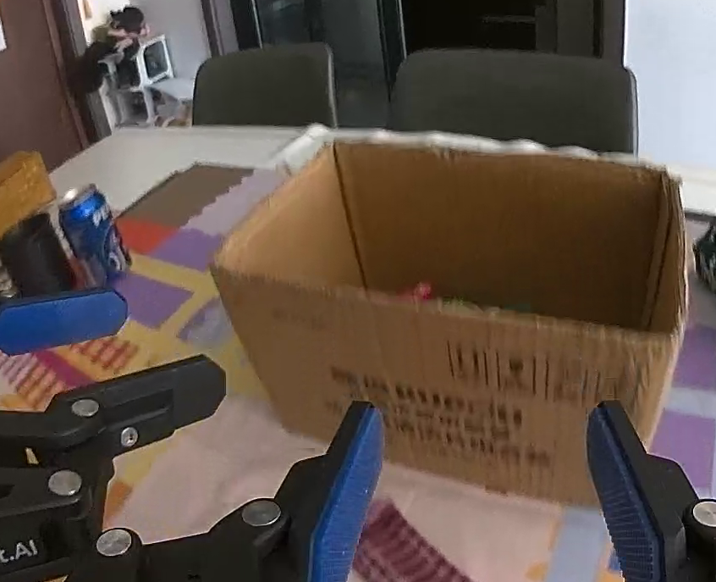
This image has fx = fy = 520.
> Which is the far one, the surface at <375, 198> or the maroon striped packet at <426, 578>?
The surface at <375, 198> is more distant.
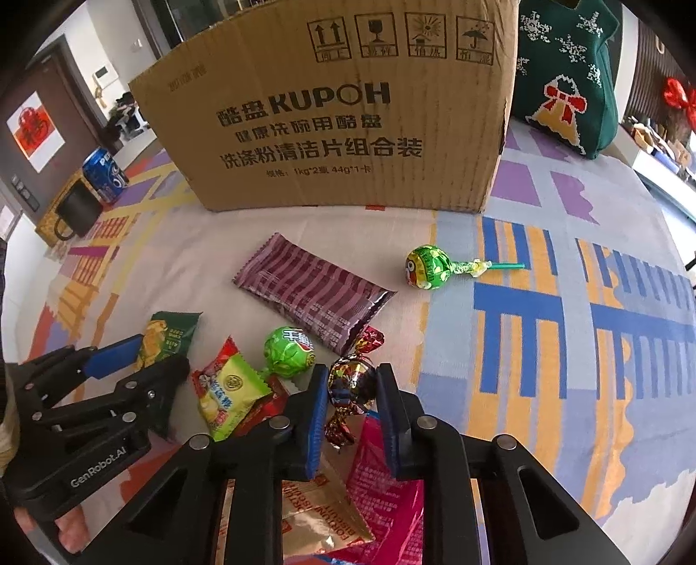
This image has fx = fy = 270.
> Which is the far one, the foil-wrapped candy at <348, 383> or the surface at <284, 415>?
The foil-wrapped candy at <348, 383> is more distant.
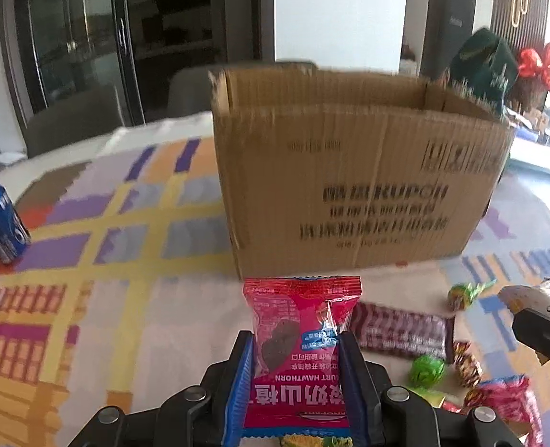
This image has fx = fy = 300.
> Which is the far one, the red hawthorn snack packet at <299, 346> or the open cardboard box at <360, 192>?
The open cardboard box is more distant.
